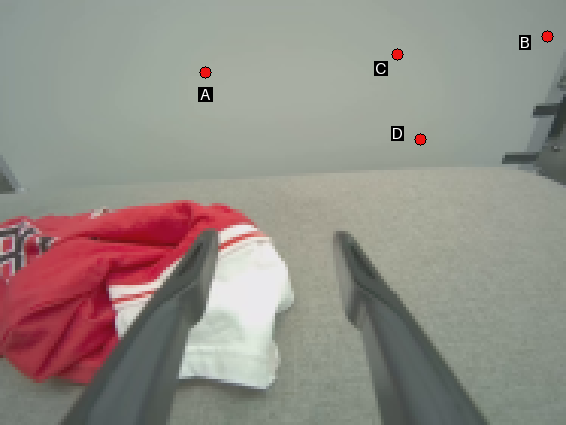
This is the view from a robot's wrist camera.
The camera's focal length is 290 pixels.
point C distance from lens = 486 millimetres
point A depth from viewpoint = 517 millimetres
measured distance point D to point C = 166 millimetres
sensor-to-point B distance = 457 millimetres
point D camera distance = 568 millimetres
